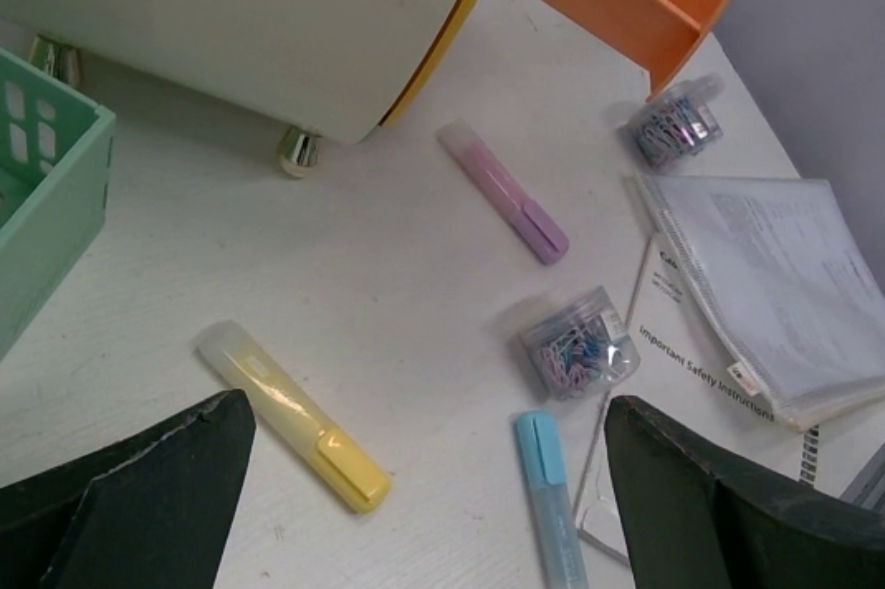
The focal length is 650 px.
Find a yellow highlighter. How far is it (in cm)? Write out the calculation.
Pixel: (227, 346)
Edge pixels: (209, 329), (379, 502)
Span in the image = sqrt((379 - 209)^2 + (502 - 329)^2) = 243 px
Real span: about 11.9 cm
Depth = focal length * real span / span in the image = 650 * 11.9 / 243 = 31.8 cm
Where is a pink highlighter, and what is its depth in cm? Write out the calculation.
Pixel: (473, 156)
Edge pixels: (446, 126), (561, 256)
Span in the image = sqrt((561 - 446)^2 + (256 - 126)^2) = 174 px
Real span: about 12.0 cm
Depth = focal length * real span / span in the image = 650 * 12.0 / 174 = 44.8 cm
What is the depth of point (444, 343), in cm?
39.0
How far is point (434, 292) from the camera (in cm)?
39.9
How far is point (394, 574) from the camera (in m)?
0.327
